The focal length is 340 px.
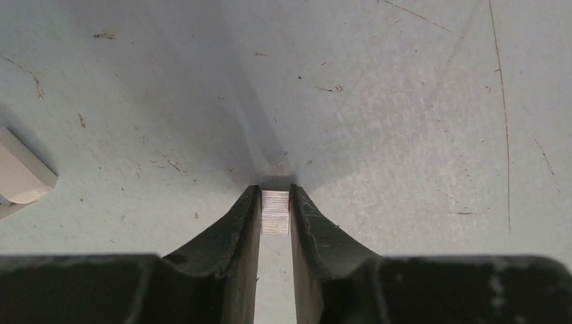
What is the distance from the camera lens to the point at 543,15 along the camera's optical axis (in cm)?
11.1

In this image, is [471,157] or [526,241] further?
[526,241]

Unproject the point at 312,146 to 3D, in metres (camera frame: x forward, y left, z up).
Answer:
(0.139, -0.010, 0.006)

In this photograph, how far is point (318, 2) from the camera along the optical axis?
10.9 cm

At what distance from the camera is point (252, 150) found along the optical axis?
0.459 feet

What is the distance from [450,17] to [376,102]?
0.04m

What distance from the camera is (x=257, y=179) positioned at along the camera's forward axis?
148mm

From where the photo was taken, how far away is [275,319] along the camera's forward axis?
0.20m

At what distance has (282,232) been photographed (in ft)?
0.54

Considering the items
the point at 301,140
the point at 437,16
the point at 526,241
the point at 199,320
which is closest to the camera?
the point at 199,320

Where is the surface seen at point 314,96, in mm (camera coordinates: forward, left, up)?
(127, -11, 24)

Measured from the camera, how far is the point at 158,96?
0.13m

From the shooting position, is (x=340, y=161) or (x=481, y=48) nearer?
(x=481, y=48)

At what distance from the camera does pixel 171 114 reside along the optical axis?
13.1 cm

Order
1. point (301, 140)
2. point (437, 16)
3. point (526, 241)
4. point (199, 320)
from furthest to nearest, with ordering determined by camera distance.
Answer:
1. point (526, 241)
2. point (301, 140)
3. point (437, 16)
4. point (199, 320)

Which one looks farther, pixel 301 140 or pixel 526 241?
pixel 526 241

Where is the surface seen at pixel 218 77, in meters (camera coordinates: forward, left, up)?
(0.123, 0.025, 0.031)

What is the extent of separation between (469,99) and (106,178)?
151mm

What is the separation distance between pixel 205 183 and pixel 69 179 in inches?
2.40

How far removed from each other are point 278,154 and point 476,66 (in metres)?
0.08

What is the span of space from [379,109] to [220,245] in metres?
0.08

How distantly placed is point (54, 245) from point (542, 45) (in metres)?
0.23

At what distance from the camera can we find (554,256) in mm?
173
